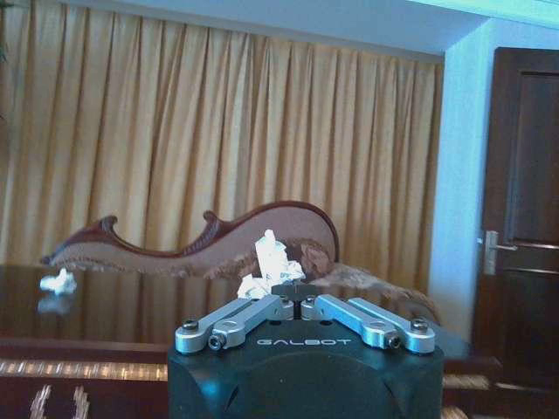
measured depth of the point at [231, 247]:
199 centimetres
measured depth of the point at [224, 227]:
206 centimetres
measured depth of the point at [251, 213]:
207 centimetres
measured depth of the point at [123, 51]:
246 centimetres
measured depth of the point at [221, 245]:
201 centimetres
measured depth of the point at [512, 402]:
182 centimetres
